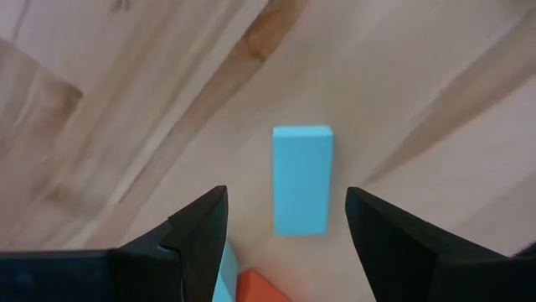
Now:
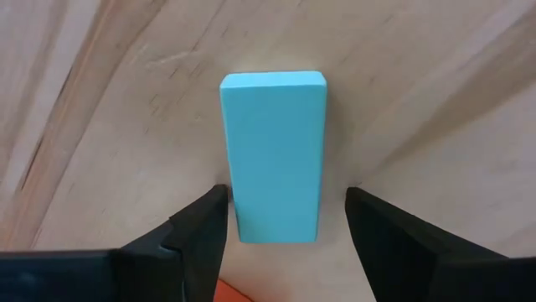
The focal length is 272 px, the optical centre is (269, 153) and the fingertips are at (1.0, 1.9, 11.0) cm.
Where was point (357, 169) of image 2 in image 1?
[353, 181]
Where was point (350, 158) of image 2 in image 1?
[349, 175]
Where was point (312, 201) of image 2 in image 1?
[323, 205]
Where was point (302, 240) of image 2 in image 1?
[315, 232]
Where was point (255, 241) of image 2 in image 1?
[283, 233]
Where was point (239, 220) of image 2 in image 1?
[275, 218]
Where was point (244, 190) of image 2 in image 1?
[281, 197]
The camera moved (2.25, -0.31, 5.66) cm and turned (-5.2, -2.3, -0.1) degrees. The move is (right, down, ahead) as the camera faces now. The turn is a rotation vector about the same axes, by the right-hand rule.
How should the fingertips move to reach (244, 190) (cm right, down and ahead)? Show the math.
Match in image 1: (281, 197)
Lens distortion: small
With the camera's turn undone = (281, 197) rotated by (5.2, 2.3, 0.1) degrees = (292, 172)
Shift in x = 292 − 244 = 48 px
Pixels from centre = 292 − 269 = 23 px
Depth = (focal length × move right − pixels from centre × move ahead) ÷ shift = (272 × 2.25 − 23 × 5.66) ÷ 48 = (612 − 130.18) ÷ 48 = 481.82 ÷ 48 = 10.0 cm
Right of the camera = (x − centre x) × depth ÷ focal length = (244 − 269) × 10.0 ÷ 272 = -0.9 cm
Down from the camera = (y − centre y) × depth ÷ focal length = (190 − 153) × 10.0 ÷ 272 = 1.4 cm
From the fingertips = (right, down, depth) − fingertips = (-0.9, 1.4, 10.0) − (1.0, 1.9, 11.0) = (-1.9, -0.5, -1.0) cm
Between the fingers? yes
